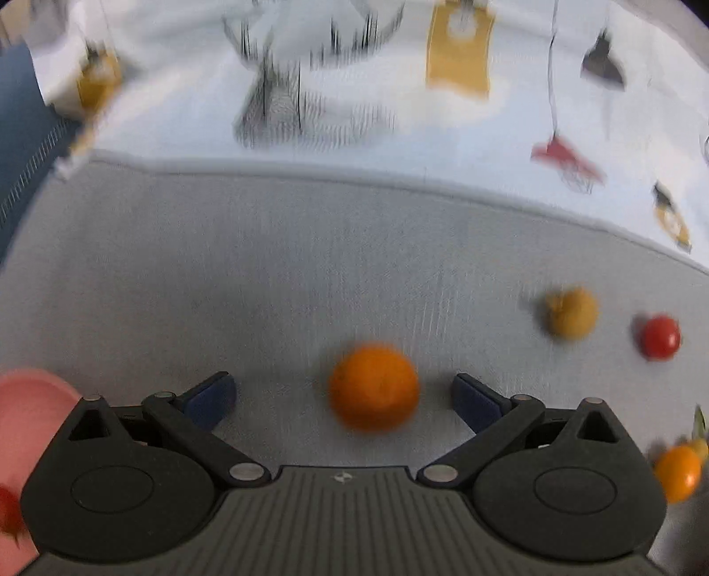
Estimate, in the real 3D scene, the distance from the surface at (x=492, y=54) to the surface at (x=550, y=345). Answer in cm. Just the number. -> 26.9
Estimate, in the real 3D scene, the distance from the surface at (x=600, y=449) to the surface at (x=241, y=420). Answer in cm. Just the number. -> 13.9
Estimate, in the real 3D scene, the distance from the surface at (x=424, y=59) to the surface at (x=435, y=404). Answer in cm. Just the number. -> 28.5
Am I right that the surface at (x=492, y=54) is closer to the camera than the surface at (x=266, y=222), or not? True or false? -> false
